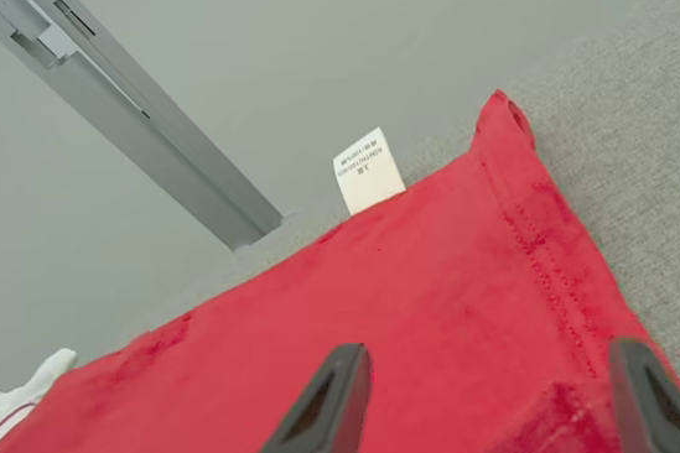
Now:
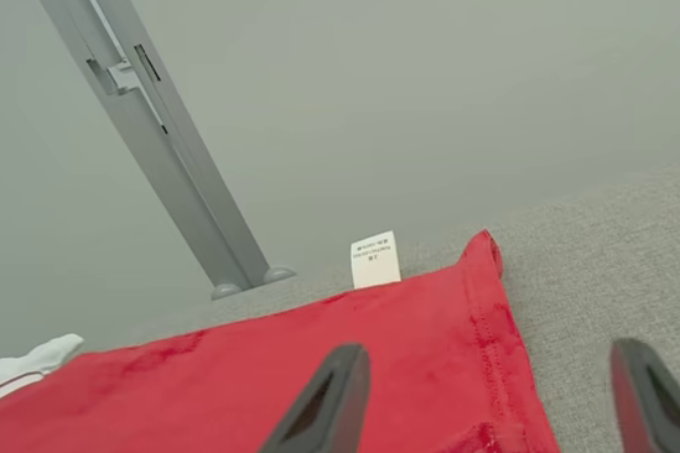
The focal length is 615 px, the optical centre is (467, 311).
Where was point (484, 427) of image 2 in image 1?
[561, 390]
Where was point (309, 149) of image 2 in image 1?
[281, 68]
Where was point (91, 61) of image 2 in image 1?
[15, 35]
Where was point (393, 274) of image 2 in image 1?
[394, 183]
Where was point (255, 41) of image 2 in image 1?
out of view
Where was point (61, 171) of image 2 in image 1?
[31, 169]
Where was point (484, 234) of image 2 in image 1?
[499, 97]
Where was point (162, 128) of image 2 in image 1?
[116, 89]
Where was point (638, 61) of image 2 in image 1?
out of view
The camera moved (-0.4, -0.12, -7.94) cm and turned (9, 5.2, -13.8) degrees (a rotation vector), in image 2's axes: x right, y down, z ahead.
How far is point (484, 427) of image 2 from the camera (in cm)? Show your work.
Same point in image 1: (561, 390)
Lens distortion: small
Corrected for the turn = (561, 390) rotated by (-9, -5.2, 13.8) degrees = (473, 503)
Shift in y = 503 - 427 = 76 px
Pixels from centre = 503 - 311 = 192 px
Depth = (focal length * move down - pixels from centre * move ahead) / shift = (615 * (-0.12) - 192 * (-7.94)) / 76 = (-73.8 - (-1524.48)) / 76 = 1450.68 / 76 = 19.1 cm
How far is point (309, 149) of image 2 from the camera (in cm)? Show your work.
Same point in image 1: (281, 68)
Lens distortion: small
Corrected for the turn = (281, 68) rotated by (-9, -5.2, 13.8) degrees = (282, 126)
Shift in x = 282 - 309 = -27 px
Pixels from centre = 282 - 467 = -185 px
Depth = (focal length * move right - pixels from centre * move ahead) / shift = (615 * (-0.4) - (-185) * (-7.94)) / (-27) = (-246 - 1468.9) / (-27) = -1714.9 / (-27) = 63.5 cm
